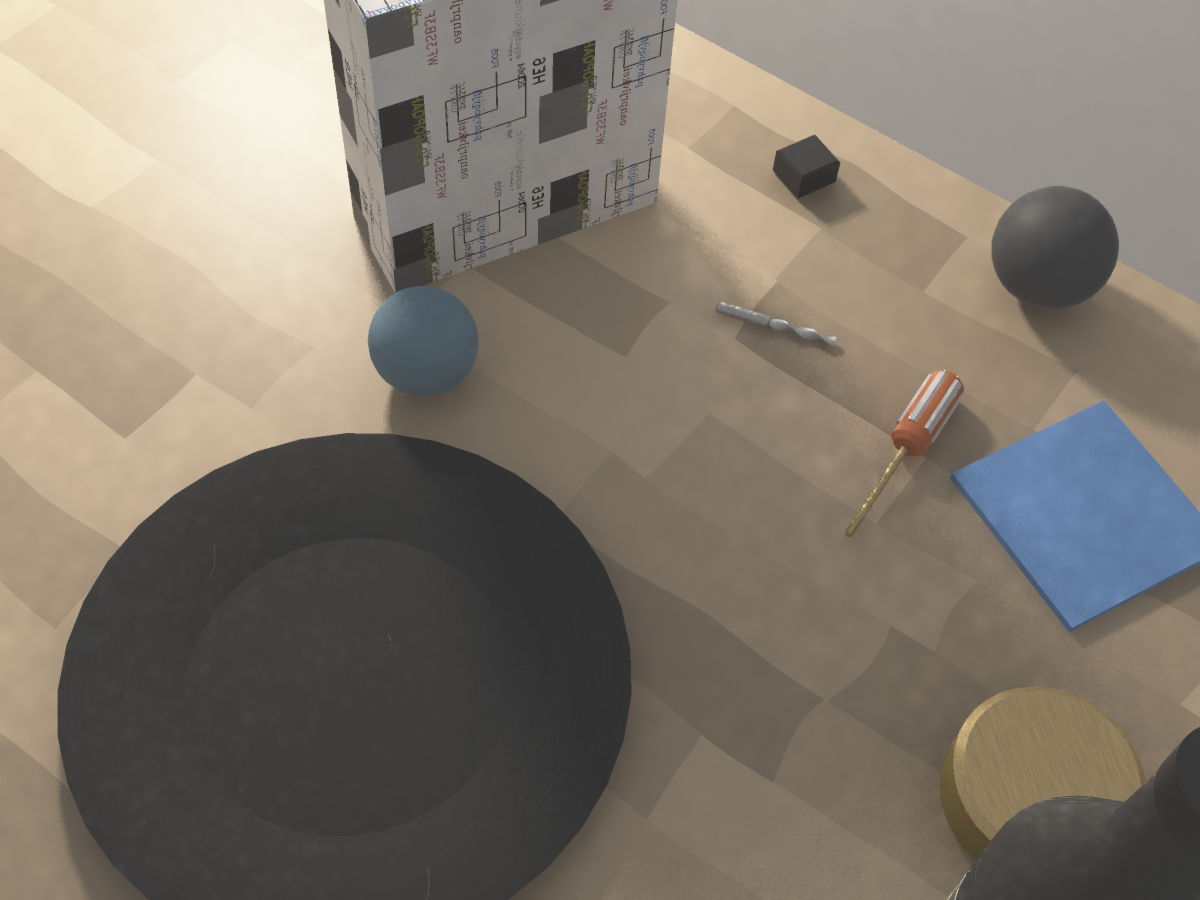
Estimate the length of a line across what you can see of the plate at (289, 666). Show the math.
True size: about 26.0 cm
Endpoints: (62, 666), (630, 666)
Size in the image = 630 - 62 = 568 px
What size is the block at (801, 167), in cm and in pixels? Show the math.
True size: about 3.2 cm
Endpoints: (780, 177), (832, 154)
Size in the image = sqrt((832 - 780)^2 + (177 - 154)^2) = 57 px
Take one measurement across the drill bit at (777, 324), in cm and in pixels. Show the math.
True size: about 6.7 cm
Endpoints: (716, 306), (834, 341)
Size in the image = sqrt((834 - 716)^2 + (341 - 306)^2) = 123 px
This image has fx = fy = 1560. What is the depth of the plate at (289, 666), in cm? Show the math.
Depth = focal length * true size / size in the image = 1560 * 26.0 / 568 = 71.4 cm
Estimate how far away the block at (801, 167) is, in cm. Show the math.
Depth = focal length * true size / size in the image = 1560 * 3.2 / 57 = 87.6 cm
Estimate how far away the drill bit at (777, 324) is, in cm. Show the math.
Depth = focal length * true size / size in the image = 1560 * 6.7 / 123 = 85.0 cm
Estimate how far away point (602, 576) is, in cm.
75.0
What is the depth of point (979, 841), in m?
0.678
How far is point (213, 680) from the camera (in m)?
0.724
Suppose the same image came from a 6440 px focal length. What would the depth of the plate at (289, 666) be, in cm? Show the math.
Depth = focal length * true size / size in the image = 6440 * 26.0 / 568 = 294.8 cm
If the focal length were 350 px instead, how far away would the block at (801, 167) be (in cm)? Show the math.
Depth = focal length * true size / size in the image = 350 * 3.2 / 57 = 19.6 cm
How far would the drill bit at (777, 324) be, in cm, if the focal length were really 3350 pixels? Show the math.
Depth = focal length * true size / size in the image = 3350 * 6.7 / 123 = 182.5 cm
